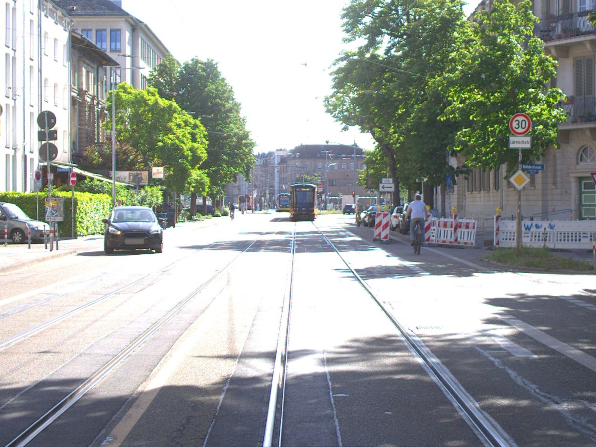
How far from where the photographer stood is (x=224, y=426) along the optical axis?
8.87 m

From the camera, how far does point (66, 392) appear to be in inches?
411

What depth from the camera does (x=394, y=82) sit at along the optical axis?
5716 centimetres

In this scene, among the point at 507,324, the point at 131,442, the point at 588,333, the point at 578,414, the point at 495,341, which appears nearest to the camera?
the point at 131,442

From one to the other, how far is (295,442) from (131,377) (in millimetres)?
3359

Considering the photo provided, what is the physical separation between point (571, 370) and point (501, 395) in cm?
183

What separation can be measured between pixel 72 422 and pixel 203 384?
1873 millimetres

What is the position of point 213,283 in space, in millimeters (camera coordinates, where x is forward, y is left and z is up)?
(24882, 1652, -1158)

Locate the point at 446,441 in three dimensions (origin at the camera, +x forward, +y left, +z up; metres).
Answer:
(8.34, -0.97, -1.41)

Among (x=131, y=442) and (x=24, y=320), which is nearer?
(x=131, y=442)

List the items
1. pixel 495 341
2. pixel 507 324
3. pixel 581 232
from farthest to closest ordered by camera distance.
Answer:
1. pixel 581 232
2. pixel 507 324
3. pixel 495 341

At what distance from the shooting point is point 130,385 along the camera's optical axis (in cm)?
1074

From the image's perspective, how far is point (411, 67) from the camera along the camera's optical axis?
2249 inches

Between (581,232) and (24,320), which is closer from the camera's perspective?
(24,320)

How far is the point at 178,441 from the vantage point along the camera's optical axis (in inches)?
324

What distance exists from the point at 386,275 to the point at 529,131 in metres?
8.09

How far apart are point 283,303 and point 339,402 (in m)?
9.84

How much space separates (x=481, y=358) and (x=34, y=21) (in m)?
63.0

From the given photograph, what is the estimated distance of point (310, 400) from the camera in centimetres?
1011

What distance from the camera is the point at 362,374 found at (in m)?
11.5

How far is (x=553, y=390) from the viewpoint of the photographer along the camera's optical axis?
10.6 metres

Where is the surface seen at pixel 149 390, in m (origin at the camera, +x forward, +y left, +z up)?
(10.47, 1.22, -1.36)

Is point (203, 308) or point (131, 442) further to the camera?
point (203, 308)
